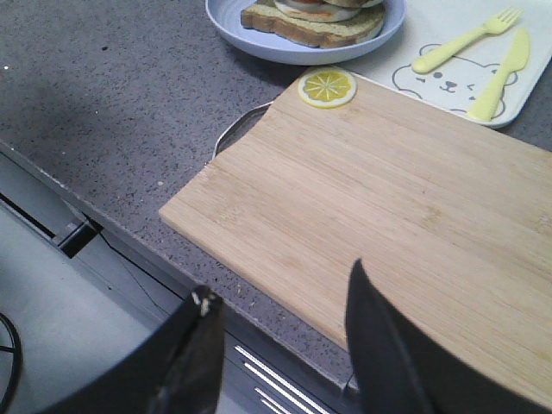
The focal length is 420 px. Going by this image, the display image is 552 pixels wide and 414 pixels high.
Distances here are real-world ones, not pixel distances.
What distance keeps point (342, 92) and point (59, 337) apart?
1.072 meters

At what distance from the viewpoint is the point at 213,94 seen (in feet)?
1.490

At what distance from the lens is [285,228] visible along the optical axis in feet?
1.108

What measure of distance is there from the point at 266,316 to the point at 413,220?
13.6 cm

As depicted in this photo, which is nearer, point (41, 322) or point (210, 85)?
point (210, 85)

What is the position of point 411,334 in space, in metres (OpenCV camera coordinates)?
(0.027, 0.027, 0.084)

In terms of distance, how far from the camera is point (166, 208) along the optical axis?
0.352 m

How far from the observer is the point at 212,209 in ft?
1.151

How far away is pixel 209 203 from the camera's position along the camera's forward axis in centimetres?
35.4

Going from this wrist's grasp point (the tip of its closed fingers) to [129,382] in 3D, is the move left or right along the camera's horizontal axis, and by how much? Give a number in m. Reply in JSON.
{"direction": "left", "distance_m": 0.027}

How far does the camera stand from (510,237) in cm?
32.0

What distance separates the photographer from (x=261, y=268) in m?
0.320

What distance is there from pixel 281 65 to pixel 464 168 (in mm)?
228

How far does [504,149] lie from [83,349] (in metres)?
1.111

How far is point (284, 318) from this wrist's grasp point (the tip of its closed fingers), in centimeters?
20.3

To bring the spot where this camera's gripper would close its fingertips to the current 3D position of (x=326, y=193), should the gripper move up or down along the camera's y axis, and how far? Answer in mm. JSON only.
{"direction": "up", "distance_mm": 35}

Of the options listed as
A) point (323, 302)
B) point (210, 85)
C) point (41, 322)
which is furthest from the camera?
point (41, 322)

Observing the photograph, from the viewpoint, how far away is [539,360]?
26.8cm

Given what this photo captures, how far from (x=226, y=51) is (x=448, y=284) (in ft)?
1.161

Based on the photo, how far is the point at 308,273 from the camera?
1.032 feet

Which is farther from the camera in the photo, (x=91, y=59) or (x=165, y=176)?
(x=91, y=59)

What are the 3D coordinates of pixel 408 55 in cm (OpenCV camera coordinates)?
(14.9, -15.6, 47.3)

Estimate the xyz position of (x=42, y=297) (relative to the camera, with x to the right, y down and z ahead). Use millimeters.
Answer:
(-652, 285, 1211)

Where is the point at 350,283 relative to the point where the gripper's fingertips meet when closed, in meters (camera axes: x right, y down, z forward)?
(0.017, -0.009, -0.004)

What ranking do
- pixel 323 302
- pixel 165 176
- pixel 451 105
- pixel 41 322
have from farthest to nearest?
pixel 41 322 > pixel 451 105 > pixel 165 176 > pixel 323 302

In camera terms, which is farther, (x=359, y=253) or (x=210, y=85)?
(x=210, y=85)

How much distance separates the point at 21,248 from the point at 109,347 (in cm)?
45.9
